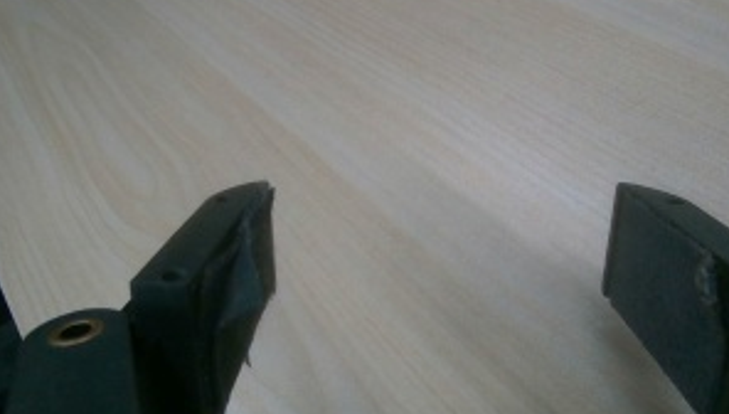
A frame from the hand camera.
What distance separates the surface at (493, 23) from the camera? about 0.158 m
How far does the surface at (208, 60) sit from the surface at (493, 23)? about 0.110 m
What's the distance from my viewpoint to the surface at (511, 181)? about 0.137 m
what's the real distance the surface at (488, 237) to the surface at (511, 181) about 0.016 m
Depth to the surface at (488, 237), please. about 0.134 m
